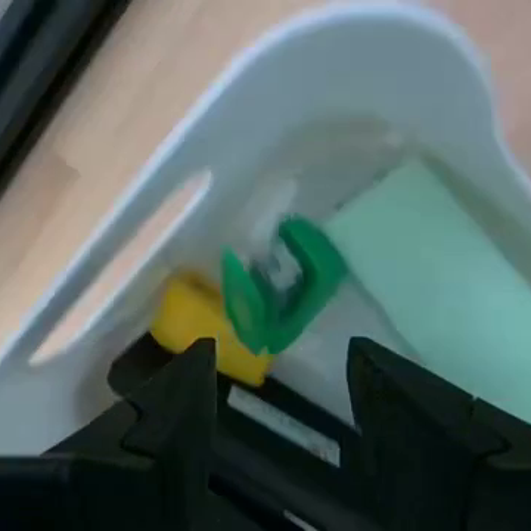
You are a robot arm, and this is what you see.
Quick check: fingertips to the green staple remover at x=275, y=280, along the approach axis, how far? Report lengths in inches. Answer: 0.9
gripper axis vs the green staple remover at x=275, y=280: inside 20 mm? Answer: Yes
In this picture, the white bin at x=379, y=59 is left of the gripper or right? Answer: right
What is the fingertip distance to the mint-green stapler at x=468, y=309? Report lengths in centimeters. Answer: 4.1
